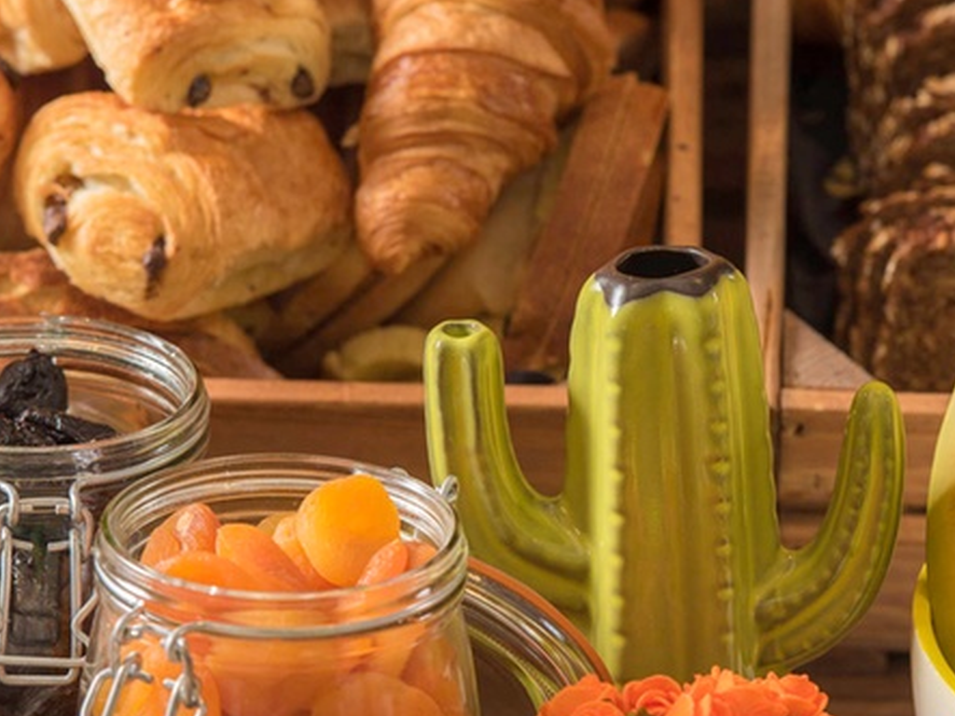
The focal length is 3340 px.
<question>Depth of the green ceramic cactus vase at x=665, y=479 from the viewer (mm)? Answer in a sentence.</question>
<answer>Its depth is about 1033 mm.</answer>
